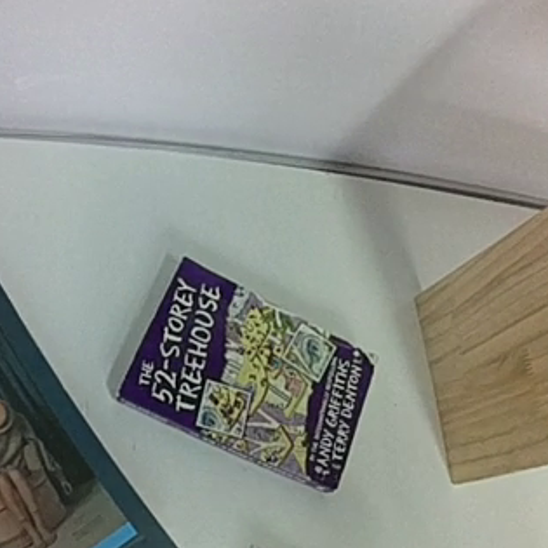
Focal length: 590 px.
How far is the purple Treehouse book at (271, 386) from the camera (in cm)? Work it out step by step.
Physical span: about 19.7 cm
Opposite edges: (148, 326), (356, 427)
Apparent span = sqrt((356 - 148)^2 + (427 - 326)^2) = 231 px
Distance from the camera = focal length * physical span / apparent span = 590 * 19.7 / 231 = 50.3 cm
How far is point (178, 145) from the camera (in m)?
0.583
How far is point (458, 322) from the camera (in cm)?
55.3
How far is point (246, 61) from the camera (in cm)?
48.7
